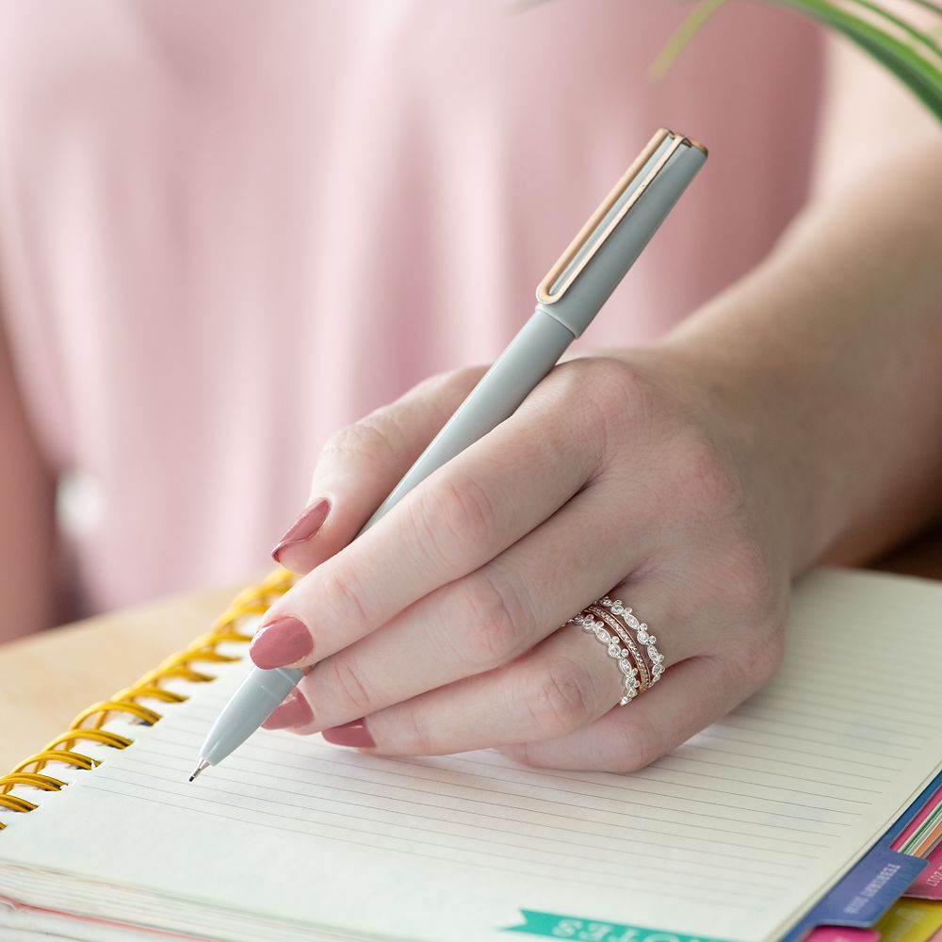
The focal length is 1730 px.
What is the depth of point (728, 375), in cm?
34.1
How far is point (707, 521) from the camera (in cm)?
29.7
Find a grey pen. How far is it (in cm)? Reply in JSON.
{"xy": [514, 368], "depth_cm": 29.5}
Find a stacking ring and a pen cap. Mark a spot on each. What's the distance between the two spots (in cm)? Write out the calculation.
Stacking ring: at (624, 643), depth ≈ 28.6 cm
Pen cap: at (619, 231), depth ≈ 29.2 cm
Offset in the image plane ≈ 6.9 cm
Depth offset = 29.2 − 28.6 = 0.6 cm
Total distance = √(offset in the image plane² + depth offset²) = √(6.9² + 0.6²) = 6.9 cm
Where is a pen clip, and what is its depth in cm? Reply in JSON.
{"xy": [596, 220], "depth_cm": 29.2}
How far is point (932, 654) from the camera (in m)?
0.318
